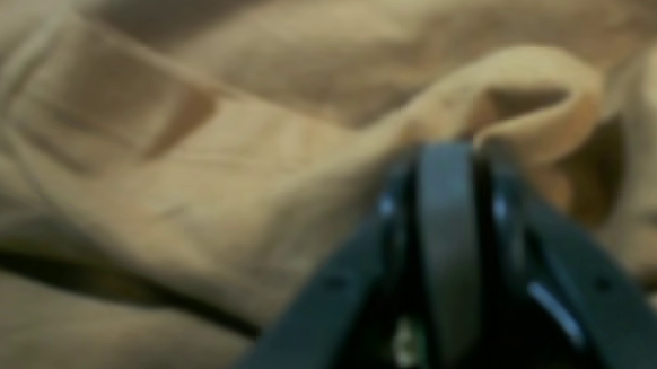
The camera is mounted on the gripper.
depth of the spot at (316, 133)
Answer:
about 5.7 inches
Estimate the real-world distance between the spot at (114, 179) and the shirt seen at (204, 112).
Answer:
about 1.0 inches
Along the viewing direction, how far away is the spot at (110, 280)?
Answer:
about 5.8 inches
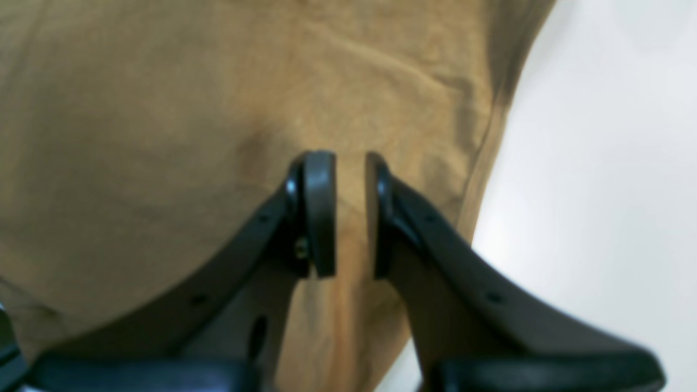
depth of the t-shirt seen at (164, 108)
Answer:
about 6.1 inches
Estimate the real-world distance between the spot at (454, 331) and the t-shirt seen at (164, 108).
Answer:
about 6.5 inches
Along the viewing direction, how far away is the table seen at (599, 164)?
Answer:
about 7.1 inches
